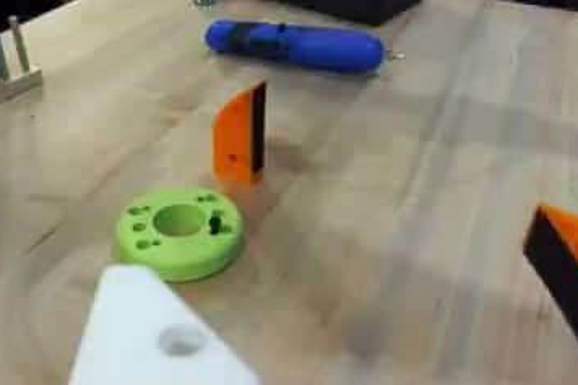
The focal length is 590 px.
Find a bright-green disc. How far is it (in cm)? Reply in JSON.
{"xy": [177, 229], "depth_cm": 43.6}
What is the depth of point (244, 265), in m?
0.413
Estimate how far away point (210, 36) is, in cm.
69.3
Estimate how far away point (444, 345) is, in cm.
35.9
